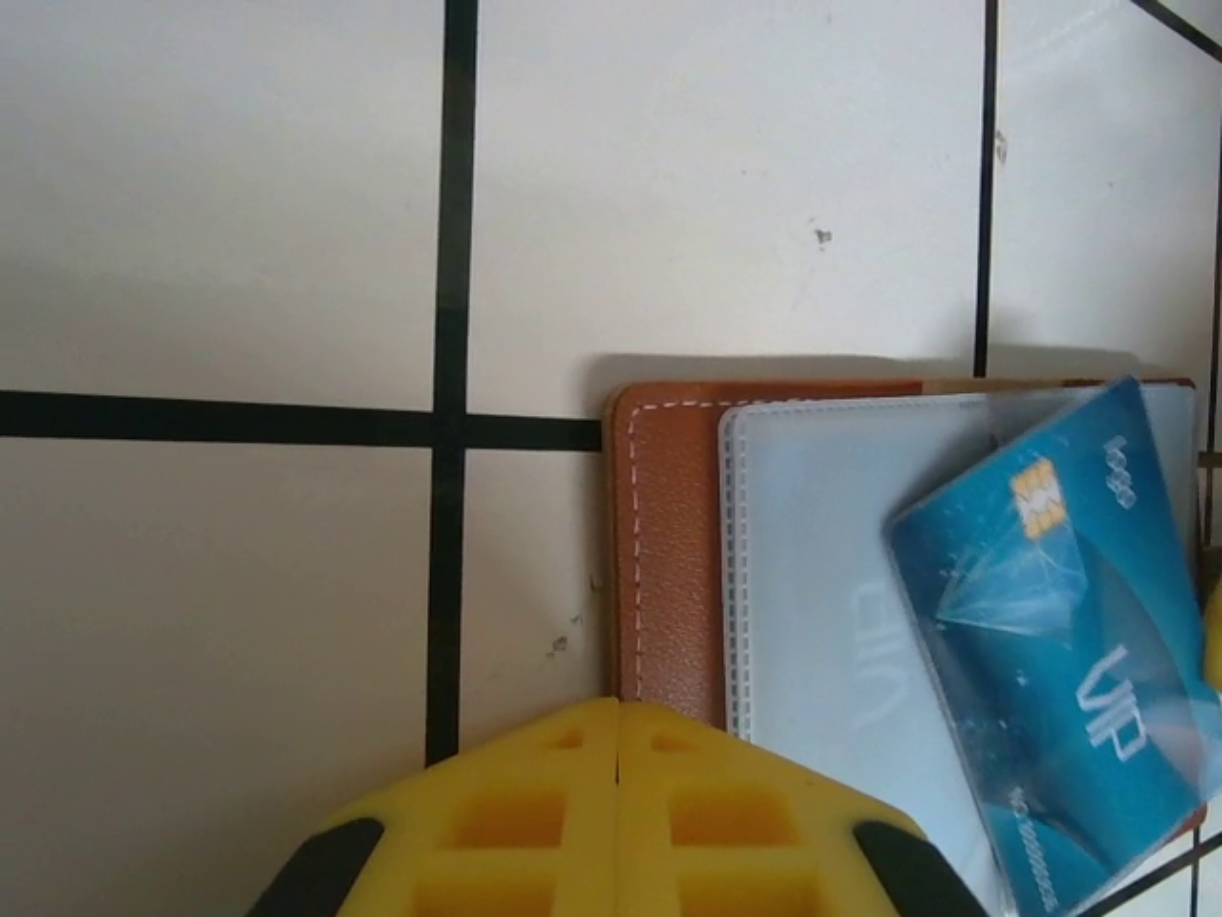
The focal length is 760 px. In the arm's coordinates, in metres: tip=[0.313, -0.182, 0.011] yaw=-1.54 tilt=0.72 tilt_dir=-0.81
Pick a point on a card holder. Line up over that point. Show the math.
Card holder: at (659, 554)
Spot straight below the gripper: (607, 732)
Offset right in the picture ≈ 0.004 m
Offset up in the picture ≈ 0.023 m
Picture right, in the arm's axes = (cos(yaw), sin(yaw)) = (cos(-1.54), sin(-1.54)) = (0.031, -1.000)
Picture up, in the arm's axes = (-sin(yaw), cos(yaw)) = (1.000, 0.031)
Move = offset right * picture right + offset up * picture up = 0.004 * (0.031, -1.000) + 0.023 * (1.000, 0.031) = (0.023, -0.003) m
Target = tip + move = (0.313, -0.182) + (0.023, -0.003) = (0.336, -0.185) m
Length of the move = sqrt(0.023^2 + (-0.003)^2) = 0.023 m
Lined up before the move (within 0.02 m)? 0.023 >= 0.02, so no
